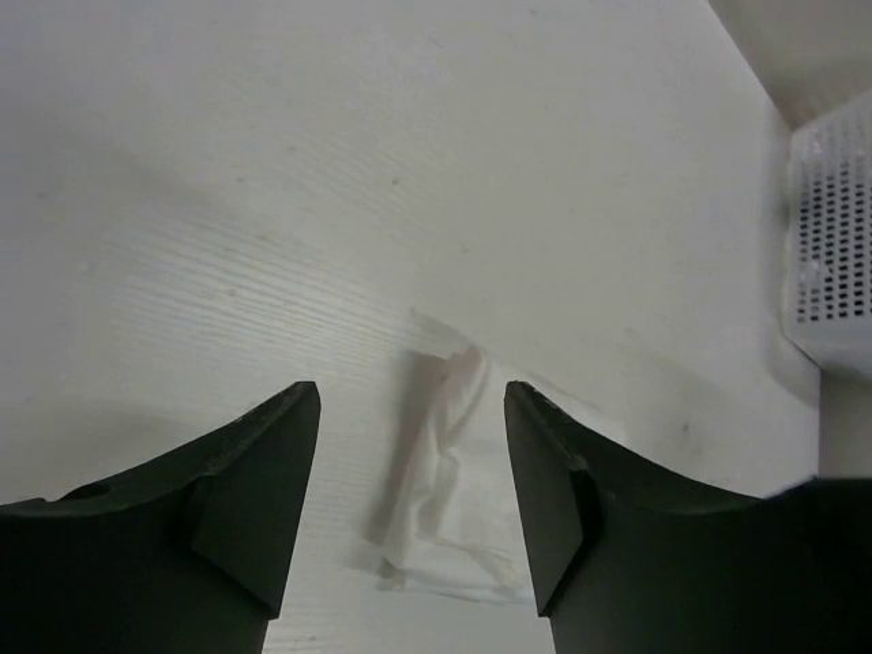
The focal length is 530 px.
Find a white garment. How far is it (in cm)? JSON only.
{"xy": [455, 537], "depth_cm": 25.3}
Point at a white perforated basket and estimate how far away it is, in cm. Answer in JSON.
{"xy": [827, 299], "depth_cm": 57.8}
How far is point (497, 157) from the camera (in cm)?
31.2
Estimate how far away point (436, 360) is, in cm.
27.4
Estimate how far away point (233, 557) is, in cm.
8.9
